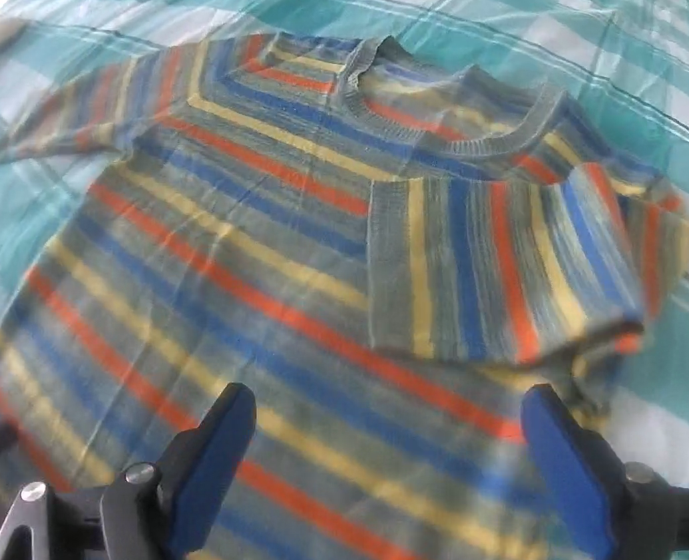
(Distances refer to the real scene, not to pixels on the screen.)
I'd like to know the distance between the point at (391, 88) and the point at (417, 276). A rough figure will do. They're about 6 inches apart.
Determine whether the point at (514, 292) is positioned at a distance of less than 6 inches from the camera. no
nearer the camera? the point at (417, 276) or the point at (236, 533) The point at (236, 533) sits closer.
